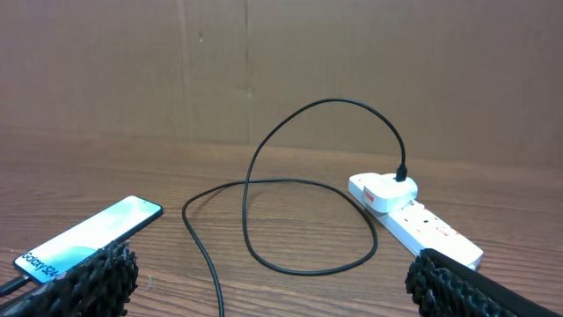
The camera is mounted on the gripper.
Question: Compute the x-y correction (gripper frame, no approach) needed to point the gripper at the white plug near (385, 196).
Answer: Right: 13.8 cm, down: 12.9 cm.

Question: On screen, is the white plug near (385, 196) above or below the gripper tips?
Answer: Above.

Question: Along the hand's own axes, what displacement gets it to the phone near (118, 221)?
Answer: Left: 22.1 cm, down: 16.9 cm, forward: 24.3 cm.

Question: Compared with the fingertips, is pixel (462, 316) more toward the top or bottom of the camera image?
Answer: Bottom.

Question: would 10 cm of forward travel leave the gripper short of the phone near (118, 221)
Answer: Yes.

